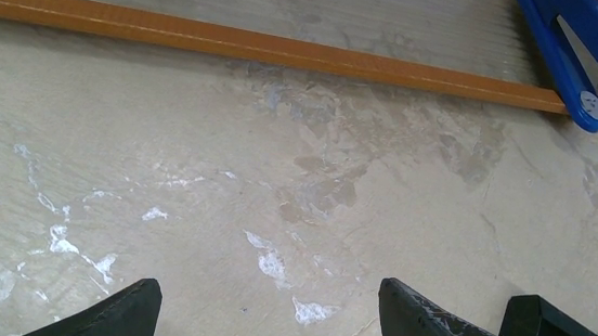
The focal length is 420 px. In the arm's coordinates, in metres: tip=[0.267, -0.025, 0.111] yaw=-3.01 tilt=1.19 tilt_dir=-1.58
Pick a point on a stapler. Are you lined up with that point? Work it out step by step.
Stapler: at (557, 7)
Spot straight below the gripper: (216, 315)
Gap right in the image ~ 0.268 m
Gap up in the image ~ 0.263 m
Image right, in the arm's axes = (cos(yaw), sin(yaw)) = (cos(-3.01), sin(-3.01)) = (-0.991, -0.131)
Image up, in the arm's axes = (-sin(yaw), cos(yaw)) = (0.131, -0.991)
Move = gap right * image right + gap up * image up = 0.268 * (-0.991, -0.131) + 0.263 * (0.131, -0.991) = (-0.231, -0.296) m
New position = tip + move = (0.267, -0.025) + (-0.231, -0.296) = (0.036, -0.321) m
Length of the move = sqrt((-0.231)**2 + (-0.296)**2) = 0.375 m
Lined up (within 0.02 m)? 0.375 >= 0.02, so no
